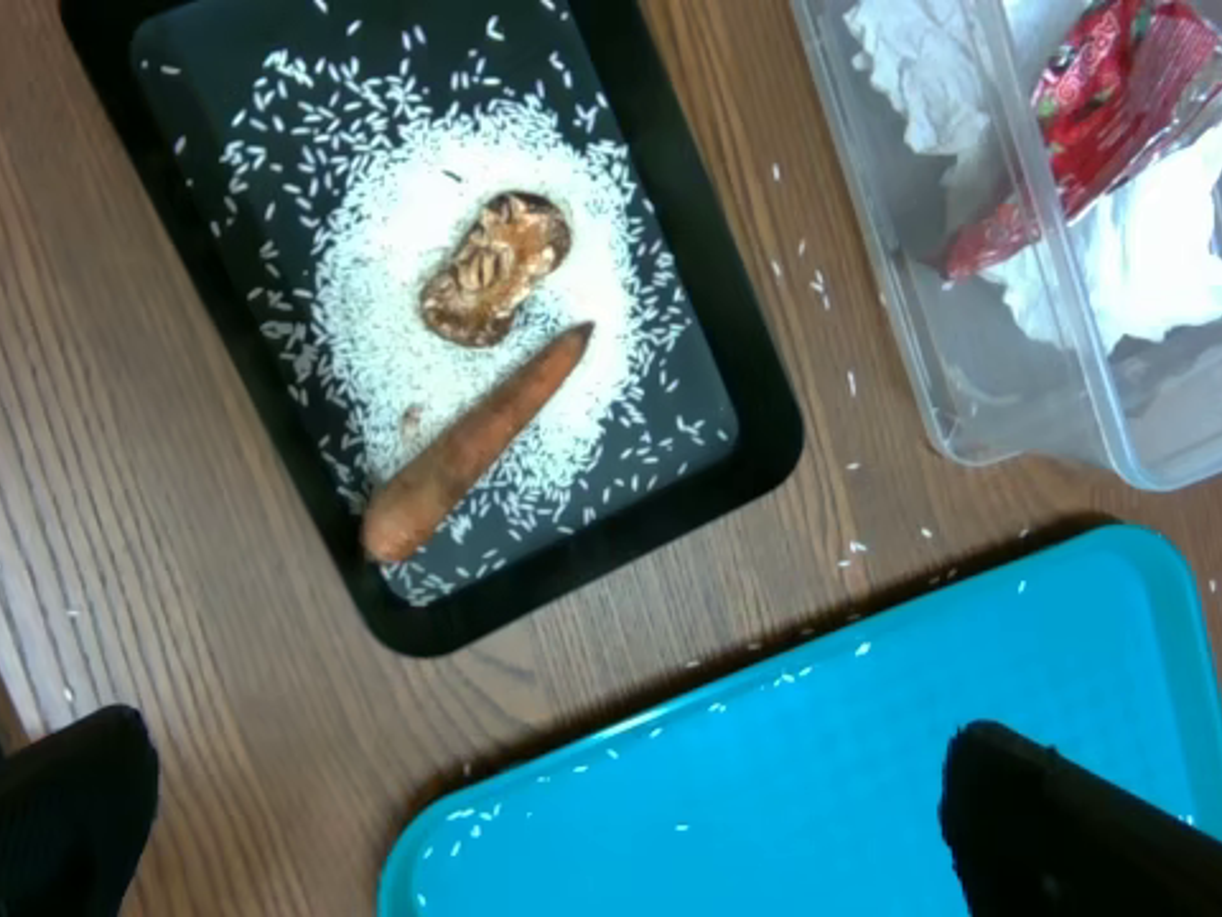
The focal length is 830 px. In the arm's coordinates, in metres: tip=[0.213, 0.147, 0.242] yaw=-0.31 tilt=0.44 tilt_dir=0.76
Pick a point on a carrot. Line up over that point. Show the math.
Carrot: at (428, 487)
Going straight down, the gripper lands at: (420, 505)
Gap right in the image ≈ 0.003 m
Gap up in the image ≈ 0.006 m
Image right, in the arm's axes = (cos(yaw), sin(yaw)) = (cos(-0.31), sin(-0.31)) = (0.952, -0.305)
Image up, in the arm's axes = (-sin(yaw), cos(yaw)) = (0.305, 0.952)
Move = gap right × image right + gap up × image up = 0.003 × (0.952, -0.305) + 0.006 × (0.305, 0.952) = (0.005, 0.005) m
Goal = tip + move = (0.213, 0.147) + (0.005, 0.005) = (0.218, 0.152) m
Length of the move = √(0.005² + 0.005²) = 0.007 m
Lined up before moving (within 0.02 m)? 0.007 < 0.02, so yes
